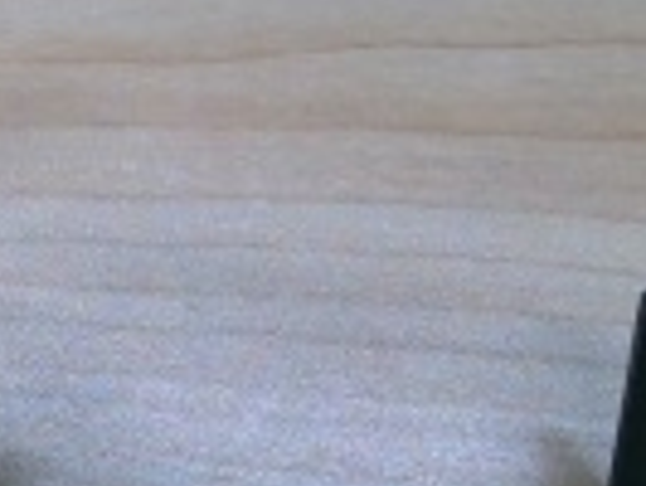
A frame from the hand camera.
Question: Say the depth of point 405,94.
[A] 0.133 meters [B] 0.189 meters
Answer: [A] 0.133 meters

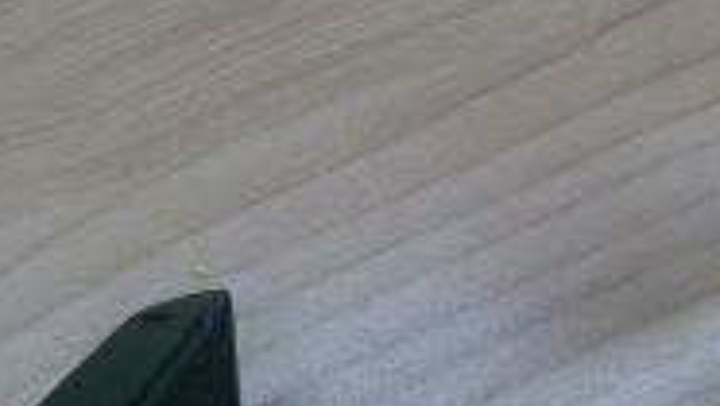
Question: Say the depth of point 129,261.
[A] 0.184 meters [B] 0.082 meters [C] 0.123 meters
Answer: [C] 0.123 meters

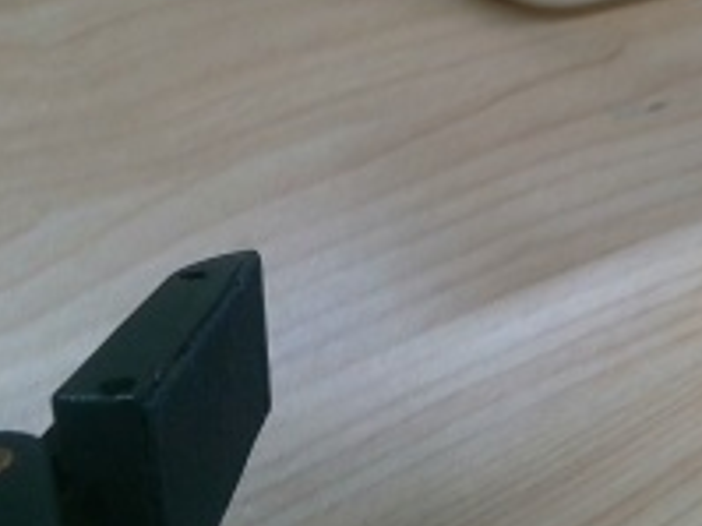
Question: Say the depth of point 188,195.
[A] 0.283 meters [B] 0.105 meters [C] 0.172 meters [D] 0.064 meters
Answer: [C] 0.172 meters

